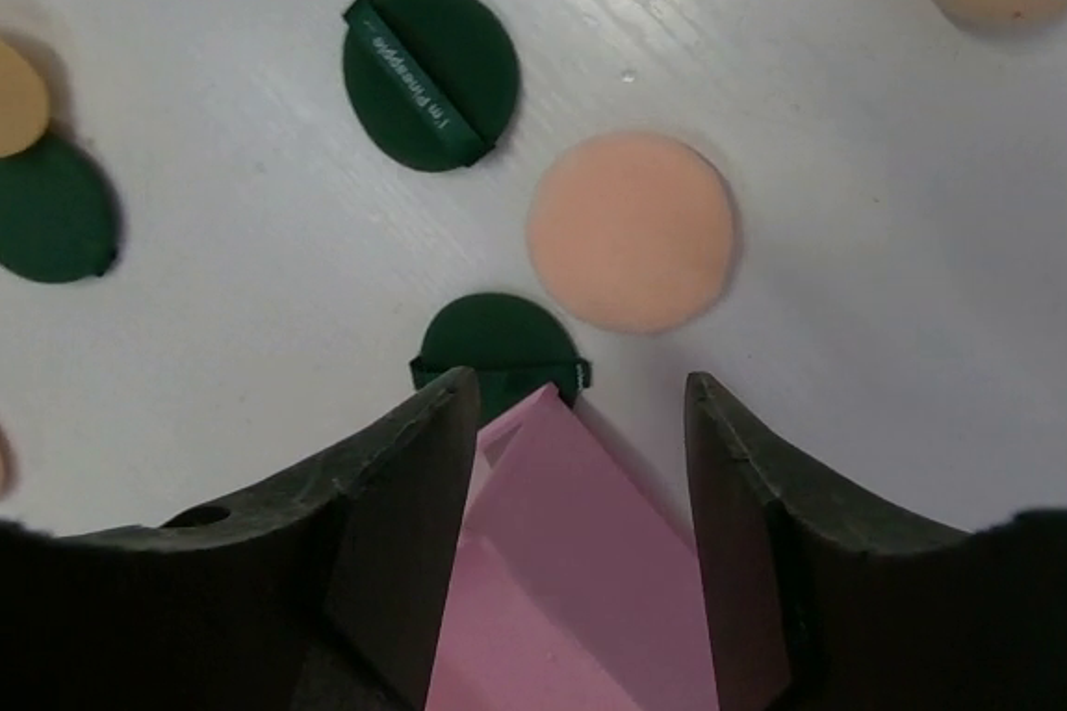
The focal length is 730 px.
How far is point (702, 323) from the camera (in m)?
0.22
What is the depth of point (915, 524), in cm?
7.2
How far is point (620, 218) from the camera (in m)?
0.21
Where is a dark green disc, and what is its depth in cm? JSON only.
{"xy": [498, 335], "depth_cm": 23.1}
